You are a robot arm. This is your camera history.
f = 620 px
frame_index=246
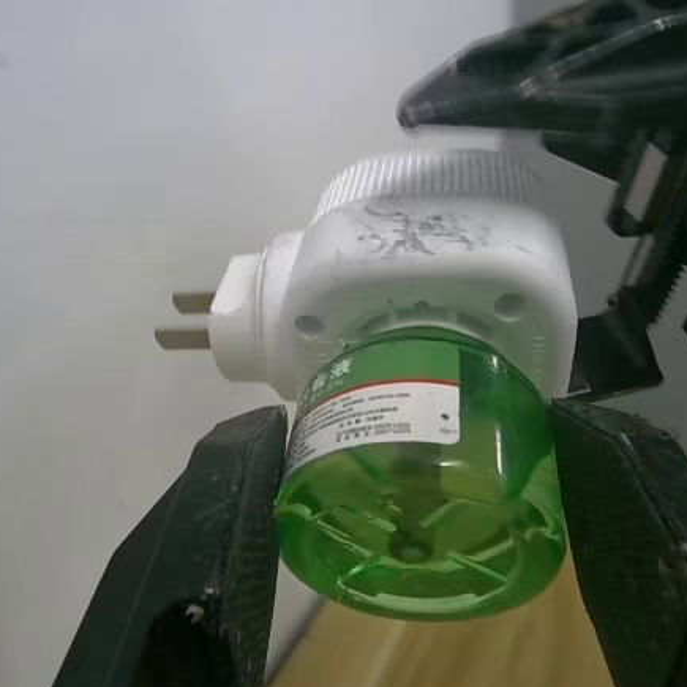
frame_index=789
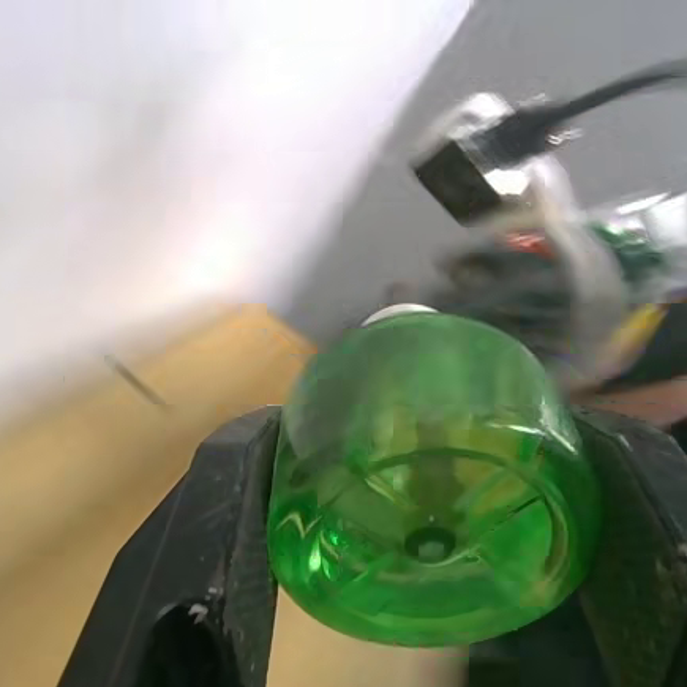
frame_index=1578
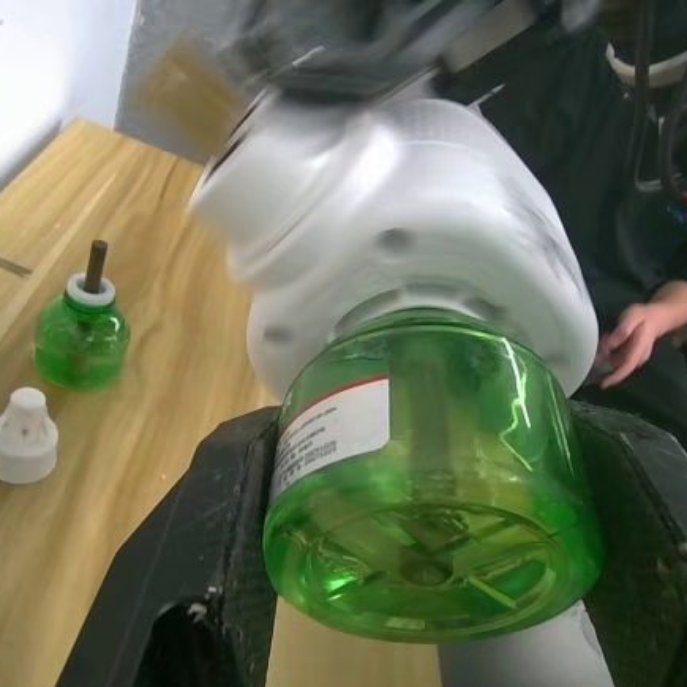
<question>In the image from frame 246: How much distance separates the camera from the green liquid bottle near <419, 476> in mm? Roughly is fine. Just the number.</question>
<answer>78</answer>
